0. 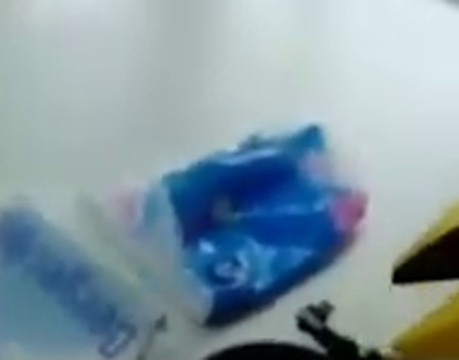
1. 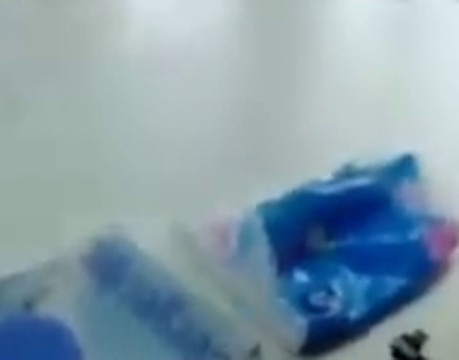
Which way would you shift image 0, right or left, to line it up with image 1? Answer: right
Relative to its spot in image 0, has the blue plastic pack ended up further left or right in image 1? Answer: right
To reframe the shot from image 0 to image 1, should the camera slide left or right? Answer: left
